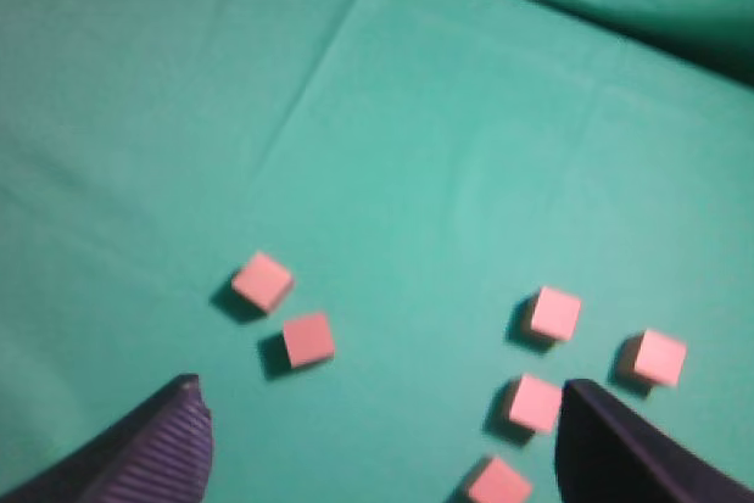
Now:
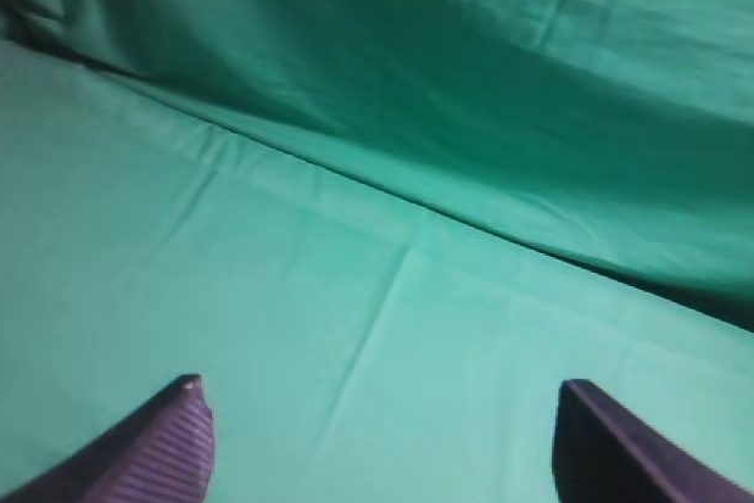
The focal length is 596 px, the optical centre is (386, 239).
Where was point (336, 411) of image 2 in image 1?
[298, 117]
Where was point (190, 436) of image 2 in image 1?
on the gripper
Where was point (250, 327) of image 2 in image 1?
[200, 25]
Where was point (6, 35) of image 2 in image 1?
out of view
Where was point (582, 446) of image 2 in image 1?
on the gripper
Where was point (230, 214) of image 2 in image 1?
out of view
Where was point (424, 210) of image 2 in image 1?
out of view
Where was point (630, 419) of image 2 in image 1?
on the gripper
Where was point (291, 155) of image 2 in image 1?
out of view
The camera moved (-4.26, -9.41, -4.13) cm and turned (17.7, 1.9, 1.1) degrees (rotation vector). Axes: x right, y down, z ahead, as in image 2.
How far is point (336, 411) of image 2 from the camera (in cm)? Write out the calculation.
In image 1: (298, 117)
Lens distortion: small
Without the rotation = (298, 117) rotated by (-17.7, -1.9, -1.1) degrees = (278, 305)
Shift in y = 305 − 411 = -106 px
Pixels from centre = 305 − 239 = 66 px
Depth = (focal length × move down − pixels from centre × move ahead) ÷ shift = (596 × (-9.41) − 66 × (-4.13)) ÷ (-106) = (-5608.36 − (-272.58)) ÷ (-106) = -5335.78 ÷ (-106) = 50.3 cm
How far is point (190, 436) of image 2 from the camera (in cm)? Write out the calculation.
In image 1: it moves with the camera, so can't triangulate
Depth by eye ≈ 10.4 cm
